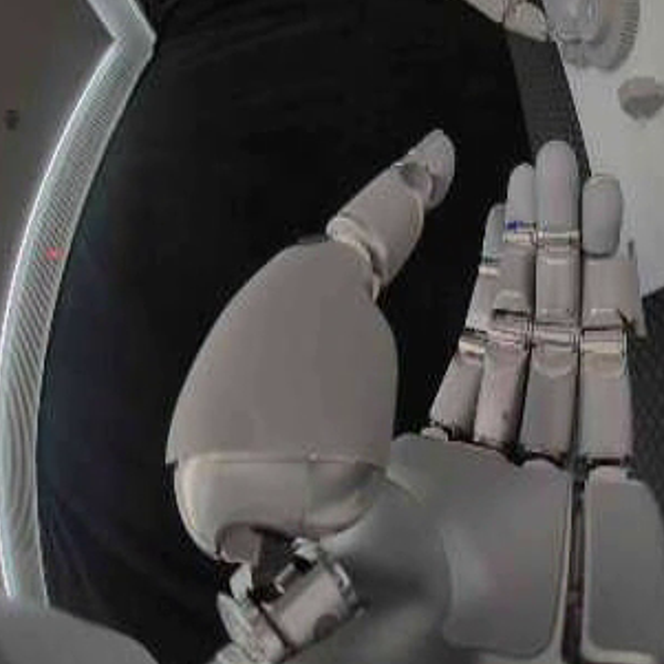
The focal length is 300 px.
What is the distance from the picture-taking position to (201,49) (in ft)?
4.511

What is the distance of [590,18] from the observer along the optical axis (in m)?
0.103

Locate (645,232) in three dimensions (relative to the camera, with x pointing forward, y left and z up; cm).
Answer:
(10.6, -18.2, 4.0)

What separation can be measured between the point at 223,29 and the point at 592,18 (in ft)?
6.447

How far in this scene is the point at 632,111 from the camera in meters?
0.081

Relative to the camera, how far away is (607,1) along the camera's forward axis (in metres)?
0.082

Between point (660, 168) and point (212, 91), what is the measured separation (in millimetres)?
1567

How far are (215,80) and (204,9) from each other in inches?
28.36

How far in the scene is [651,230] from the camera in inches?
3.91

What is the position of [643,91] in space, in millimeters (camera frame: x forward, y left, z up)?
(69, -147, 90)

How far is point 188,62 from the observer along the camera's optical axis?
4.506 ft

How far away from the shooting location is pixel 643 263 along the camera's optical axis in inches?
4.39

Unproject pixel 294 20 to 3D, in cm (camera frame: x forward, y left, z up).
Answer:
(116.4, 26.7, 119.4)

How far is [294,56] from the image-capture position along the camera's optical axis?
1.070 metres

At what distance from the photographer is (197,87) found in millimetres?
1251

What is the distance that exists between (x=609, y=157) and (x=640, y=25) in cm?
8.0
